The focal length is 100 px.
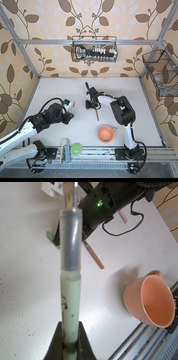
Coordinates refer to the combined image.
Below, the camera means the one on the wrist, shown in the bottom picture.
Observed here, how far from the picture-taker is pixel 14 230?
0.723 feet

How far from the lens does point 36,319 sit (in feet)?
0.664

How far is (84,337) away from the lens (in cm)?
7.3

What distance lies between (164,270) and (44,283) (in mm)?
467

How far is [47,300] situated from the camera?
8.75 inches

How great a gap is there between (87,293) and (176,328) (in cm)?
34.5

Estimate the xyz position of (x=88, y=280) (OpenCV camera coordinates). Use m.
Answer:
(-0.004, 0.026, 0.288)

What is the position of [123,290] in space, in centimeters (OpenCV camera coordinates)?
(10.3, 5.8, 33.9)

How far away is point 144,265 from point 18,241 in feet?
1.409

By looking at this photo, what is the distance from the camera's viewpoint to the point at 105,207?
0.570ft

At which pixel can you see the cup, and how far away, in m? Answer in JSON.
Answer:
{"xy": [131, 299], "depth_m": 0.278}

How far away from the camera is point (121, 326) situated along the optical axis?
0.306m

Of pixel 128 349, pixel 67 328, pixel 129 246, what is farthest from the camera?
pixel 129 246

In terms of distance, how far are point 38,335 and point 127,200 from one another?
0.947 ft

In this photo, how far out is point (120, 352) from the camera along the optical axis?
0.282 m

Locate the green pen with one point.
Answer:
[70, 299]

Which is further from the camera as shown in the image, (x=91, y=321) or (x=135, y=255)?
(x=135, y=255)

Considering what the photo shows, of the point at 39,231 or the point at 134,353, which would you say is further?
the point at 134,353

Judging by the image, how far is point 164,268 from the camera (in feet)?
1.539
